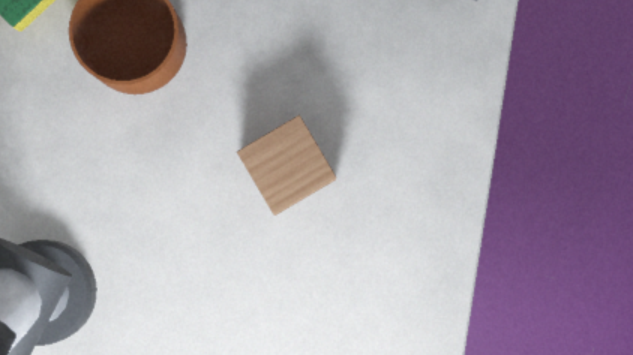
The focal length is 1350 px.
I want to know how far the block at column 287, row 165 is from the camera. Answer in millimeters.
1080
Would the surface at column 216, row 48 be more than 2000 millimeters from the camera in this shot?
No
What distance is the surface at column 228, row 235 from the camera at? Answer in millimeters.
1136
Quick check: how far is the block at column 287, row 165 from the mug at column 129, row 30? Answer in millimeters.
186
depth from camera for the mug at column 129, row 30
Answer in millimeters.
1139
